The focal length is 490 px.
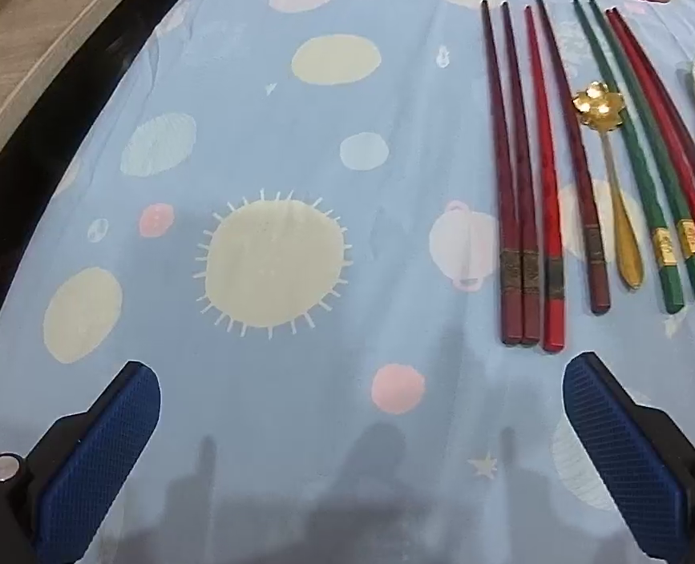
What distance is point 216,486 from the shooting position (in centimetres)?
16.6

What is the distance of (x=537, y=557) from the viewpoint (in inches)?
5.63

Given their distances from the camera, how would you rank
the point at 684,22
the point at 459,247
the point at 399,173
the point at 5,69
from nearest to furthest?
the point at 459,247
the point at 399,173
the point at 5,69
the point at 684,22

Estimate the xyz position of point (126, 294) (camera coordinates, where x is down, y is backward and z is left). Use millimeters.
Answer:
(8, -207, 99)

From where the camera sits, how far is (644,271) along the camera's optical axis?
18.4 centimetres

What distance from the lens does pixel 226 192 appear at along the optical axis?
0.750ft

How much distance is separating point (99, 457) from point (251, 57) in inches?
10.30

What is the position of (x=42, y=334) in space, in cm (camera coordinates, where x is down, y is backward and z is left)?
(2.9, -20.2, 14.4)

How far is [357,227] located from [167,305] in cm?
8.9

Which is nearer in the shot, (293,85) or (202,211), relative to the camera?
(202,211)

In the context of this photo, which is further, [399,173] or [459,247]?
[399,173]

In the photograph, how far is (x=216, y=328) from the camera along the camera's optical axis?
0.641 ft

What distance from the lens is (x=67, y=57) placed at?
0.268m

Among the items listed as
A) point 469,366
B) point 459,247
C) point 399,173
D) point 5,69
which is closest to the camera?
point 469,366

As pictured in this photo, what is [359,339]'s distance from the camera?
0.188 meters

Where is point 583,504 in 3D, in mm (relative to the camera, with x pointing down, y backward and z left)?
(82, -149, -82)

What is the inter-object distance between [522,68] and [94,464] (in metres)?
0.277

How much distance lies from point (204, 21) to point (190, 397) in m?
0.266

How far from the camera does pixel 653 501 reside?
0.068 metres

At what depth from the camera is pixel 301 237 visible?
21.2 cm

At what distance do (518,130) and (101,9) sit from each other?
0.298 metres

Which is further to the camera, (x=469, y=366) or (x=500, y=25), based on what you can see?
(x=500, y=25)

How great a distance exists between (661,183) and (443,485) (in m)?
0.175
